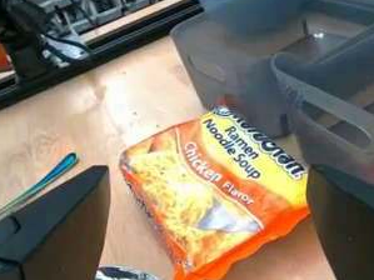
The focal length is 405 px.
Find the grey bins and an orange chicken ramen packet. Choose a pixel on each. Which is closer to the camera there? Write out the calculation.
Grey bins: at (367, 115), depth ≈ 20.2 cm
Orange chicken ramen packet: at (219, 188), depth ≈ 26.2 cm
Comparison: 20.2 < 26.2
Answer: grey bins
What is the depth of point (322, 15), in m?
0.46
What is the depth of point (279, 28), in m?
0.46
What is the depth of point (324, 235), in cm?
9.6
